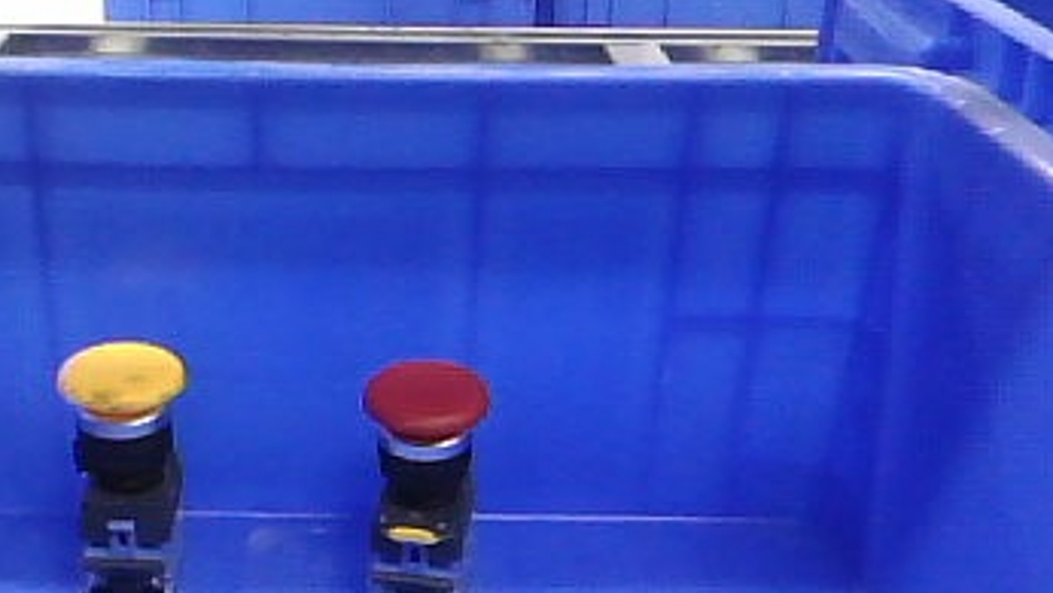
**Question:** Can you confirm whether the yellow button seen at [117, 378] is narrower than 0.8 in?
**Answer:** no

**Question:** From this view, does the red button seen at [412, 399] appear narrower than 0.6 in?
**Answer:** no

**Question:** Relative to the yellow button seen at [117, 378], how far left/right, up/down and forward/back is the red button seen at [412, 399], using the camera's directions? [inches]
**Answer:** 3 in right, 0 in down, 0 in back

